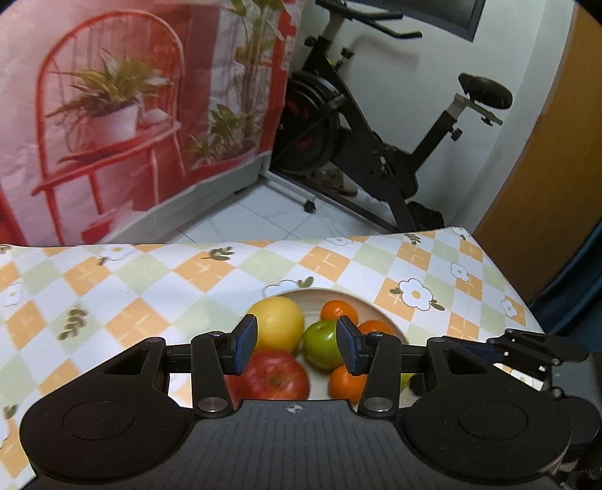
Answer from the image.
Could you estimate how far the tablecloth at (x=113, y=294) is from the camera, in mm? 266 millimeters.
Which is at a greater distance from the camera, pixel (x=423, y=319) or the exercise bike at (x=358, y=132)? The exercise bike at (x=358, y=132).
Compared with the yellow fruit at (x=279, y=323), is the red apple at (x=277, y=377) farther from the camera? No.
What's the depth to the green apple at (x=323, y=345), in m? 0.23 meters.
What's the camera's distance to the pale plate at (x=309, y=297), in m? 0.29 meters.
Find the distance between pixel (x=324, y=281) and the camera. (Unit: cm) 34 centimeters.
